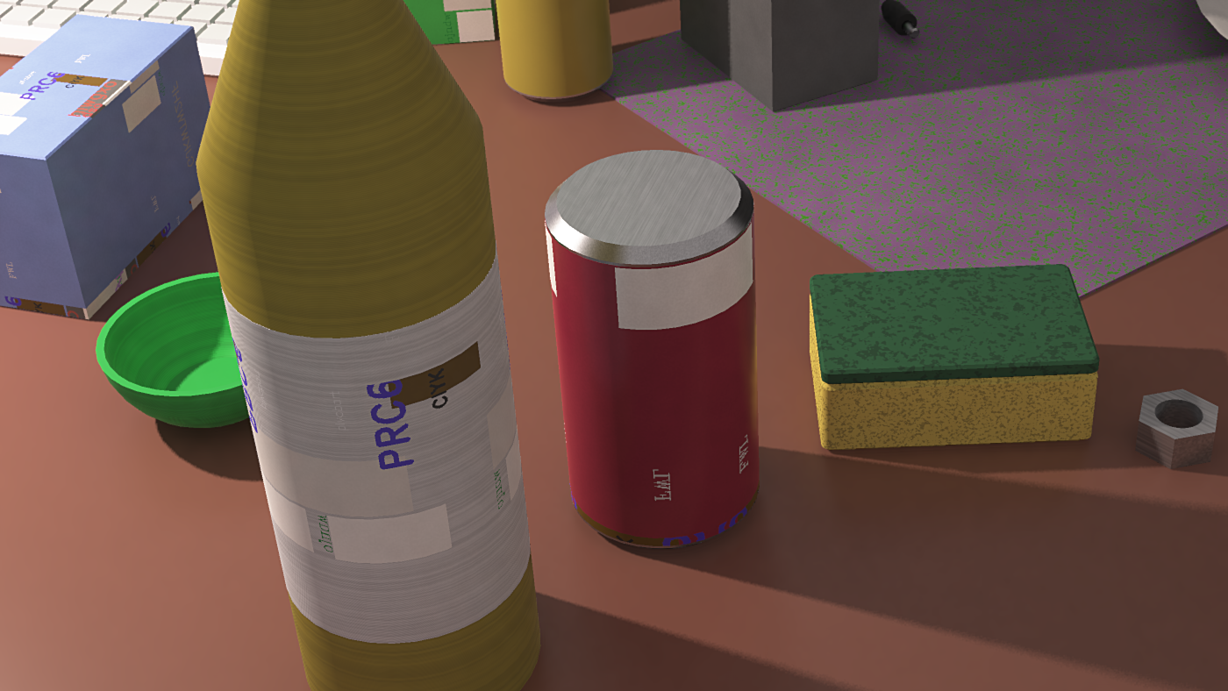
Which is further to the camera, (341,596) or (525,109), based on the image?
(525,109)

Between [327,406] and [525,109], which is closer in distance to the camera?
[327,406]

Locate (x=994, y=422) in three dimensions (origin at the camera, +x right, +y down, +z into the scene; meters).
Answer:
(0.134, 0.027, 0.670)

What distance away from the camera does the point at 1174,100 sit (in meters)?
0.870

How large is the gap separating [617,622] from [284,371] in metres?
0.164

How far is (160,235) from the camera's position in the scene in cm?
82.0

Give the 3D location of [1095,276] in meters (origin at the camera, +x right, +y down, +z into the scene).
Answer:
(0.192, -0.027, 0.758)

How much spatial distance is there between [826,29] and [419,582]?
420 millimetres

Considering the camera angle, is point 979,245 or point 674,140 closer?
point 979,245

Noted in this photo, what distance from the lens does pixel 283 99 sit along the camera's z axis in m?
0.467

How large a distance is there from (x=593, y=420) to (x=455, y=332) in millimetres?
118

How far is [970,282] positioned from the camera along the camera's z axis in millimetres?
698

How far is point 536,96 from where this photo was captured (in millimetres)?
900

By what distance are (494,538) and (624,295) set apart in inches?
3.36

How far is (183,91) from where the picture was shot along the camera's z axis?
2.697 ft

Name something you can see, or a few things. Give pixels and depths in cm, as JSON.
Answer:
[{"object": "box", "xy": [96, 159], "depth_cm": 76.6}, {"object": "plug", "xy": [900, 18], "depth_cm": 93.2}]

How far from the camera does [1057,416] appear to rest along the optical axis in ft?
2.193

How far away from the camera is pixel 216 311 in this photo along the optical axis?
74.6cm
